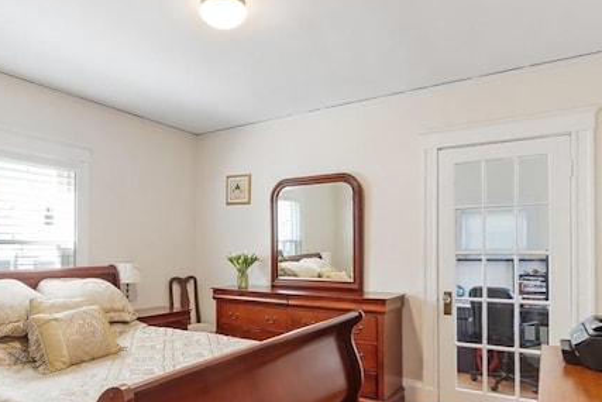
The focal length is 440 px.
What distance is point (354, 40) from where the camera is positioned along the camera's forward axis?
282 centimetres

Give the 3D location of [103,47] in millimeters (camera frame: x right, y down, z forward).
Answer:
(-1242, -955, 2802)

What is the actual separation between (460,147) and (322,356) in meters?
2.01

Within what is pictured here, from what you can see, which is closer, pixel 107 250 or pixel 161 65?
pixel 161 65

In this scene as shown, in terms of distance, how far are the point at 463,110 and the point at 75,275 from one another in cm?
325

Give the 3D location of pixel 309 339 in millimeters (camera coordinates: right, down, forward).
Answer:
(41, 723, 2257)

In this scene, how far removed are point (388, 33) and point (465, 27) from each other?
43cm

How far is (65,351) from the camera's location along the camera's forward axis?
7.30ft

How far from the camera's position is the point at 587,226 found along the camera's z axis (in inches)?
119

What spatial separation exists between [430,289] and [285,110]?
6.63 ft

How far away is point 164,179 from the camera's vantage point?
4442mm

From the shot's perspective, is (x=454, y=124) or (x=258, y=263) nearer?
(x=454, y=124)

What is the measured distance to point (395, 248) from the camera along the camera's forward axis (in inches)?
145

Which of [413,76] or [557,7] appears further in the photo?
[413,76]

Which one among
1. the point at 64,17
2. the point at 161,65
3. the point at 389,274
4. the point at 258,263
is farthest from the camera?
the point at 258,263

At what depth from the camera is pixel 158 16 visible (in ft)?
8.07

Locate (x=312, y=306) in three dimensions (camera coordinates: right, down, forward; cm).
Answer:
(9, 86, 354)

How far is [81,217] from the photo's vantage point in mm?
3592

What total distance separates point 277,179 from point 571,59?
2444 millimetres

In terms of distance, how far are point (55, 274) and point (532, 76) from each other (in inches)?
147

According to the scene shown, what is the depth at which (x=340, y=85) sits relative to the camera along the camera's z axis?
3557mm

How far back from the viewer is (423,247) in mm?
3545

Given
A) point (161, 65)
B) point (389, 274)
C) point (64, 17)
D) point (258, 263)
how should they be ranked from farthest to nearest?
point (258, 263)
point (389, 274)
point (161, 65)
point (64, 17)
